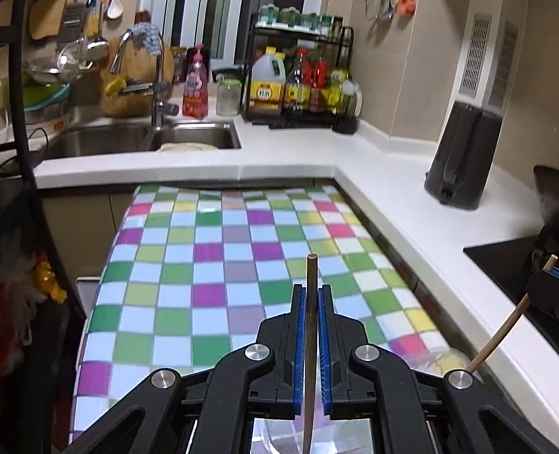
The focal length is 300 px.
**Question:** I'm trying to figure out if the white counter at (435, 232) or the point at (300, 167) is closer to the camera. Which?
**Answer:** The white counter at (435, 232).

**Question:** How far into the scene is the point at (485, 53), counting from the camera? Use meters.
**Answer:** 0.650 m.

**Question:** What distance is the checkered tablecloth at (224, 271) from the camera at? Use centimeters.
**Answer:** 46.1 cm.

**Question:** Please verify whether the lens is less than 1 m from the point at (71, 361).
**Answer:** Yes.

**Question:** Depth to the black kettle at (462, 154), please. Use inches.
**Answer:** 21.9 in.

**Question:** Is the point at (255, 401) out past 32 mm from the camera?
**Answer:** Yes.

